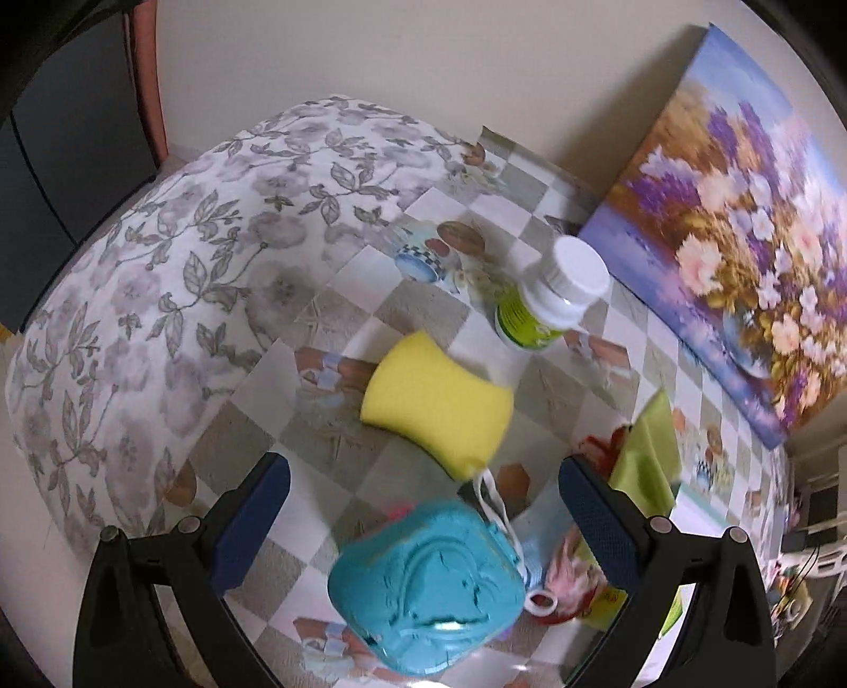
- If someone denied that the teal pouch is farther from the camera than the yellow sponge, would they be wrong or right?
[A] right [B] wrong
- [A]
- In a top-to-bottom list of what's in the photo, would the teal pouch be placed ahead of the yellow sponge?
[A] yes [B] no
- [B]
